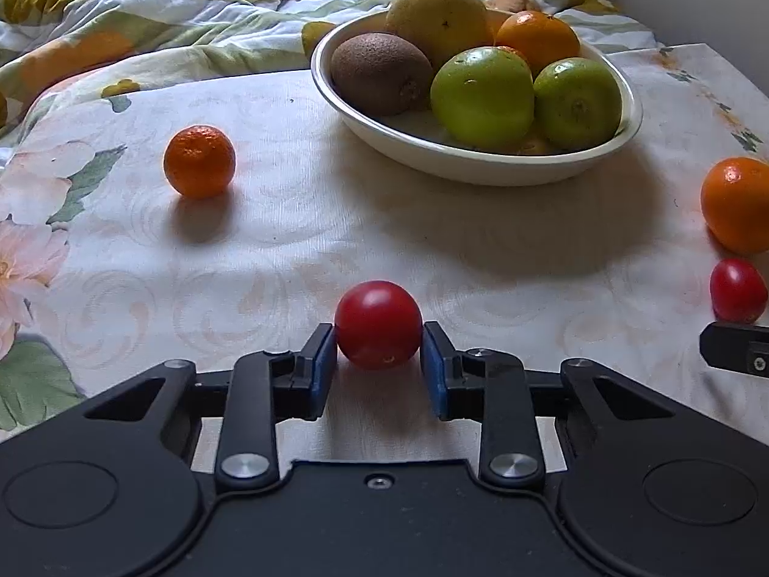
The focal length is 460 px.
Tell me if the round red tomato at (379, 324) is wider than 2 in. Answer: no
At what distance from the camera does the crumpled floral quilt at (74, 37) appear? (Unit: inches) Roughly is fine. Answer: about 26 in
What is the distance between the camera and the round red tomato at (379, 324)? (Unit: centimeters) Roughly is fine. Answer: about 14 cm
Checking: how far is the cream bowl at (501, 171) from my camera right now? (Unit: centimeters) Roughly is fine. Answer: about 19 cm
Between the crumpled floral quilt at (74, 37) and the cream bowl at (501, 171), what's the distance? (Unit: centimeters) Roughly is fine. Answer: about 84 cm
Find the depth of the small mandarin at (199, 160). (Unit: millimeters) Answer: about 202 mm
